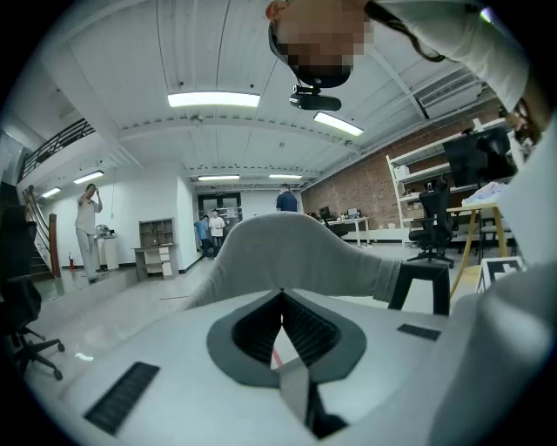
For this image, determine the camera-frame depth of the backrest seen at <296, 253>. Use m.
From the lens, the backrest seen at <296, 253> is about 0.35 metres away.

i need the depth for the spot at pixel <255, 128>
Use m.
The depth of the spot at pixel <255, 128> is 2.06 metres.

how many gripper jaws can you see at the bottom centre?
two

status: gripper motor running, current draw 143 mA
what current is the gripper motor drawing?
The gripper motor is drawing 143 mA.

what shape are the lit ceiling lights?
They're long, narrow rectangles.

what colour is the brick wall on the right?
reddish brown

